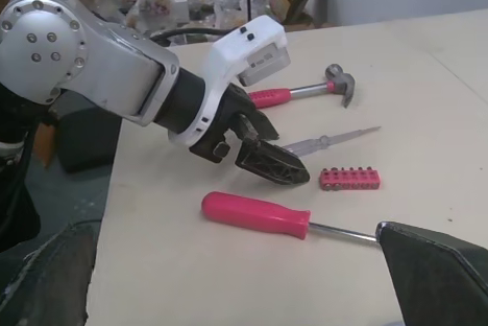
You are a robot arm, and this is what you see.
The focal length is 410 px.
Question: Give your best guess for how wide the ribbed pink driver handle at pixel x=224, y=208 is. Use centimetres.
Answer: 2.3 centimetres

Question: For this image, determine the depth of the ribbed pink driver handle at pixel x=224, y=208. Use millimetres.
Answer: 330 millimetres

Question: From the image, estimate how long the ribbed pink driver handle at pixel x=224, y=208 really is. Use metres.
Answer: 0.085 metres

